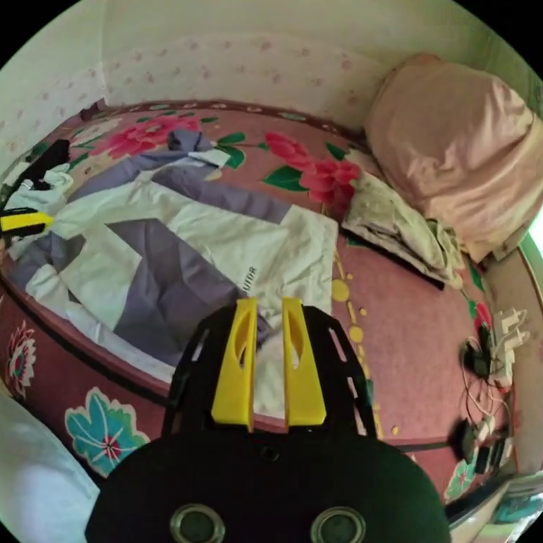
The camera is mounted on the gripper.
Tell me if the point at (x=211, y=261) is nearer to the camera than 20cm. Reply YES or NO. NO.
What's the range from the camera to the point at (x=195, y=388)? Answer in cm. 6.1cm.
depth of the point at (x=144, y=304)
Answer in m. 0.267m.
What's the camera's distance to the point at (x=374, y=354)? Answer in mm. 317mm.
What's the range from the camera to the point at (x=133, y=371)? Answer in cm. 22.8cm.
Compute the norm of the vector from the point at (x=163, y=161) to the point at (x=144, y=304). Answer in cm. 45.2cm.
